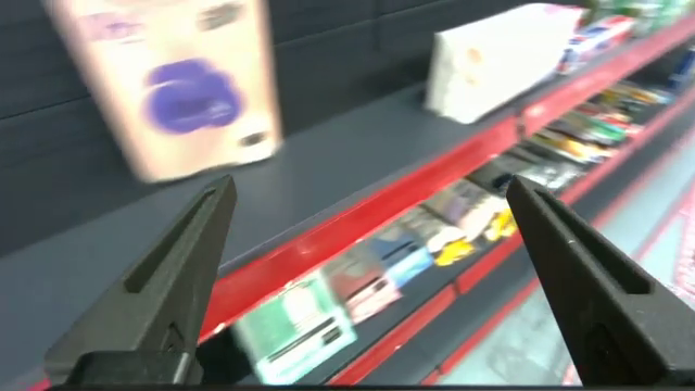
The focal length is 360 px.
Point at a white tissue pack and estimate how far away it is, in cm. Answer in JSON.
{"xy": [494, 60], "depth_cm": 40.2}
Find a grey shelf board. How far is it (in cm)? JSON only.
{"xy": [326, 162], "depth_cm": 41.1}
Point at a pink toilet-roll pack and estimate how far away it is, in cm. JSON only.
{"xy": [174, 87], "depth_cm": 33.9}
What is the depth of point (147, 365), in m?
0.063
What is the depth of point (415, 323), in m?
0.743
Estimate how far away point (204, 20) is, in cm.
31.4
